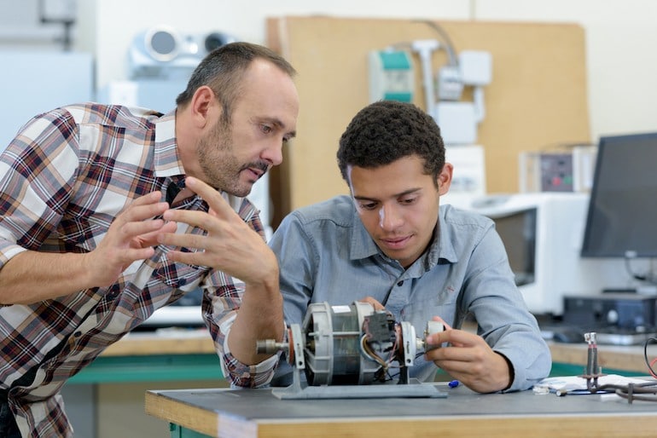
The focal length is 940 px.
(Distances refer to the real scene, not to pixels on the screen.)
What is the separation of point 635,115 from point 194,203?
2620mm

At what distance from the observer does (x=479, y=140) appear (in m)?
4.07

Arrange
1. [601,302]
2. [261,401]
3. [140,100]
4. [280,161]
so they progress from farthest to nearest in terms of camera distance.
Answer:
1. [140,100]
2. [601,302]
3. [280,161]
4. [261,401]

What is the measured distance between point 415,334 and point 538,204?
1.97m

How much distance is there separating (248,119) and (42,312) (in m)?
0.53

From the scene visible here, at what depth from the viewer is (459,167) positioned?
12.7ft

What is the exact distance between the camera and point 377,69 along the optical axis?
383 cm

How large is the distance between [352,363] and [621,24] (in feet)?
9.89

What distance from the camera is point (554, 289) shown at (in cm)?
328

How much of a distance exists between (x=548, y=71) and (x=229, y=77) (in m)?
2.57

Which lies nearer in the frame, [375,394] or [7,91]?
[375,394]

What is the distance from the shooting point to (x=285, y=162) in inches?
154

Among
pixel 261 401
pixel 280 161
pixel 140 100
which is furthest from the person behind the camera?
pixel 140 100

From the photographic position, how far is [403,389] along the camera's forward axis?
142 centimetres

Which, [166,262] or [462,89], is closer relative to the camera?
[166,262]

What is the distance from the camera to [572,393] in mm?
1533

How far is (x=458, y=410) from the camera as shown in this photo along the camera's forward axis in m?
1.28

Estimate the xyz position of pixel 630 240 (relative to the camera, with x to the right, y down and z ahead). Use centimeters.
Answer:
(103, 7, 318)

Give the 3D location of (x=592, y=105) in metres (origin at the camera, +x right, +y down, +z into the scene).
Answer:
(1.18, -0.51, 4.20)

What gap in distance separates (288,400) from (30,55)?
8.92 feet

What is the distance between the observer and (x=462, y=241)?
187 cm

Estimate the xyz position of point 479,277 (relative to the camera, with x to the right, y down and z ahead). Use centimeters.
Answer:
(29, 11, 182)

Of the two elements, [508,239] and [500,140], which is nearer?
[508,239]
